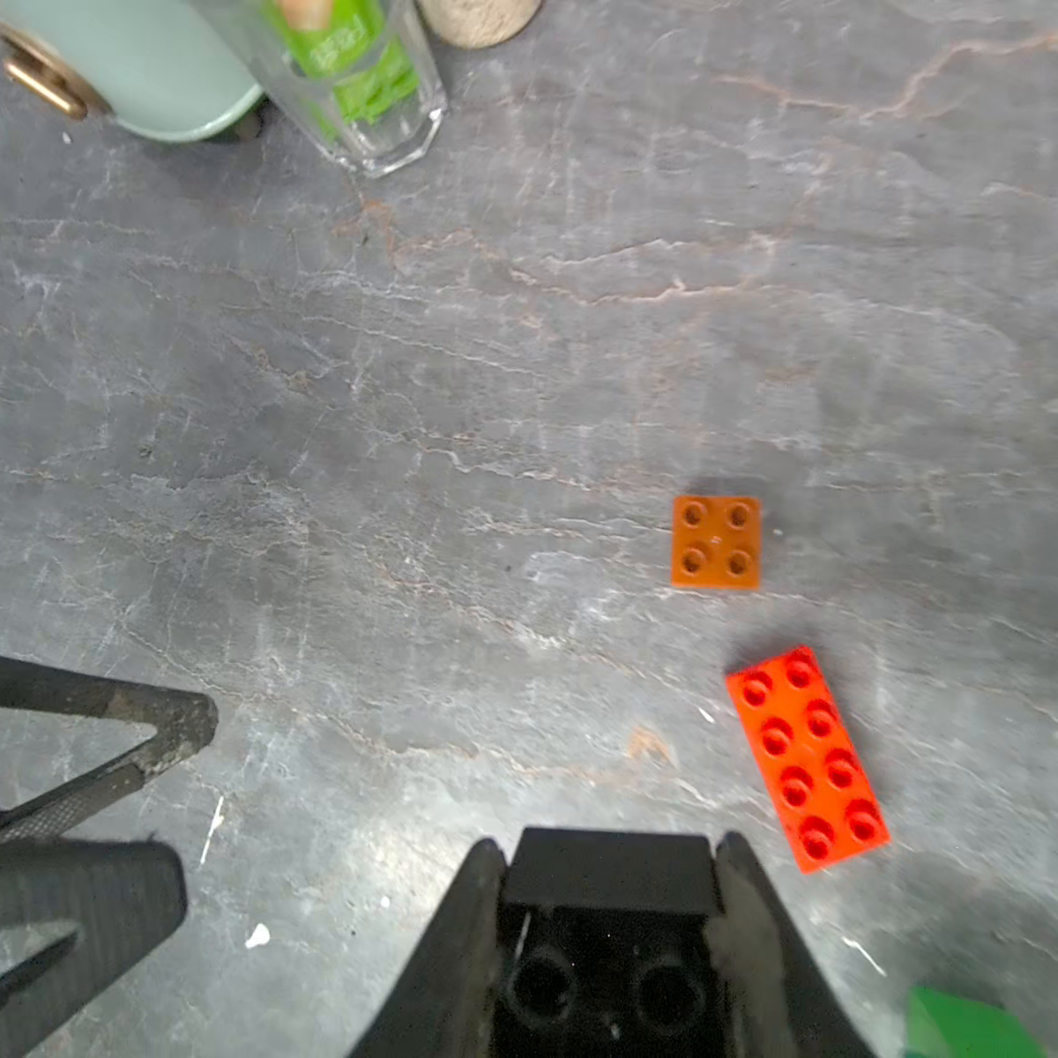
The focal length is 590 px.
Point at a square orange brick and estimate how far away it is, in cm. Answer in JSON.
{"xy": [714, 544], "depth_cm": 21.6}
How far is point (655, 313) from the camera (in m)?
0.253
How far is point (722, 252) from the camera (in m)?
0.253
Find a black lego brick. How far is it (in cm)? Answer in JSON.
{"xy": [608, 883], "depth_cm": 8.6}
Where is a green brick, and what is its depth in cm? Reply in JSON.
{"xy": [961, 1024], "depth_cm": 18.7}
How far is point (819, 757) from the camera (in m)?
0.202
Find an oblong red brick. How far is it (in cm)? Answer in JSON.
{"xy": [807, 760], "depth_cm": 20.2}
